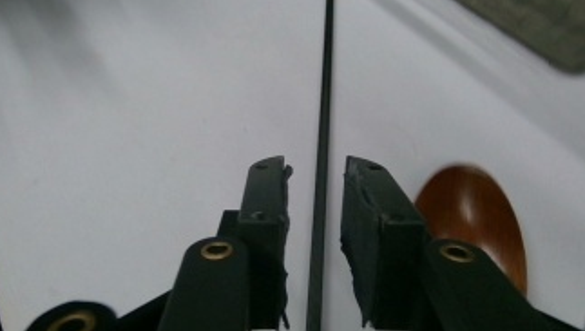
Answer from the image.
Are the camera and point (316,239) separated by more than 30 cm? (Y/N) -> N
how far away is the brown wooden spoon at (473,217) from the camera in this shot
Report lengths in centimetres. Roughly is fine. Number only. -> 14
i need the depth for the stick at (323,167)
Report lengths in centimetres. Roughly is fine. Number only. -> 18
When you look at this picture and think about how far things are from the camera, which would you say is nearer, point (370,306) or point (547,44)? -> point (370,306)
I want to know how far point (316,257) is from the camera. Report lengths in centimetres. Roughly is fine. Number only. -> 16
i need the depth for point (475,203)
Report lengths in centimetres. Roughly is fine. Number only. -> 14
